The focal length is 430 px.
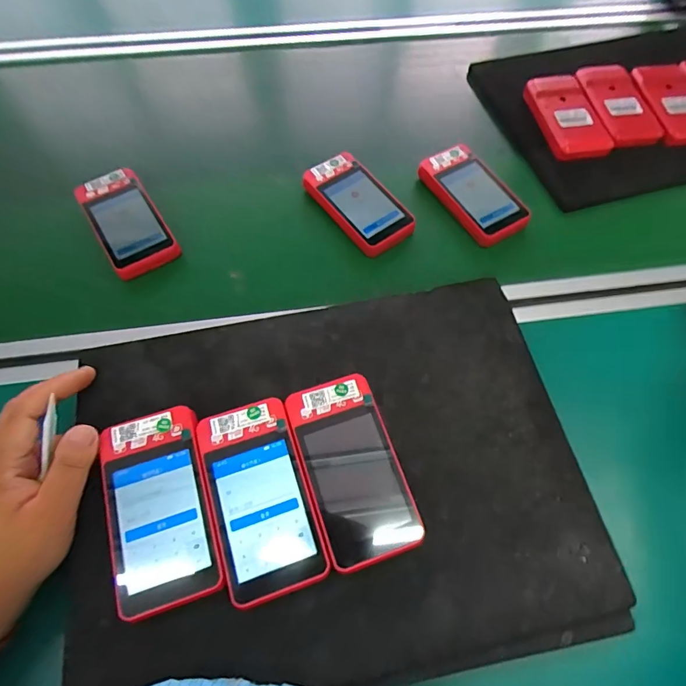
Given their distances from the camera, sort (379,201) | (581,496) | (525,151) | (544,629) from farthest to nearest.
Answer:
(525,151) > (379,201) > (581,496) > (544,629)

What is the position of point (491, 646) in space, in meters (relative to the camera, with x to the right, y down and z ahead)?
(0.091, 0.187, 0.264)

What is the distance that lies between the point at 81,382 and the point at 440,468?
261 millimetres

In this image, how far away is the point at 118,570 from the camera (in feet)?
0.849

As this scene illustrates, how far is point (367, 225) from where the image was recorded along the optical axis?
0.428 meters

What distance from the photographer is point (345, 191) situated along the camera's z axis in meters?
0.445

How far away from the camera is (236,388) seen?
32.4cm

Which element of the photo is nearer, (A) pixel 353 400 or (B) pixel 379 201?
(A) pixel 353 400

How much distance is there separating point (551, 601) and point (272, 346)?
0.842 feet

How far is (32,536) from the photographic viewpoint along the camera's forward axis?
264 mm

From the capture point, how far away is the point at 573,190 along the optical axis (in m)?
0.459

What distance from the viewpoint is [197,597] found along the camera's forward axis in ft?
0.840

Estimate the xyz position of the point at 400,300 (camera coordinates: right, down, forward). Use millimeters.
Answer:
(49, -36, 363)

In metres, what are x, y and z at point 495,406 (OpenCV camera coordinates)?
(0.116, 0.048, 0.325)

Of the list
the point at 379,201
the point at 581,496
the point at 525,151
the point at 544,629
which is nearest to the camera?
the point at 544,629

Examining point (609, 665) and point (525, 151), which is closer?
point (609, 665)

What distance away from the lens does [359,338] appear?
0.349 meters

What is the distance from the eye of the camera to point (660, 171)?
1.577 feet

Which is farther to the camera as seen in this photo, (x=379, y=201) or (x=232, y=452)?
(x=379, y=201)

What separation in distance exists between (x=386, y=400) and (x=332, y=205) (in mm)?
219

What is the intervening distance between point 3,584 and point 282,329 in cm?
23.8

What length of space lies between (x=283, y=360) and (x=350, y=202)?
0.639 feet
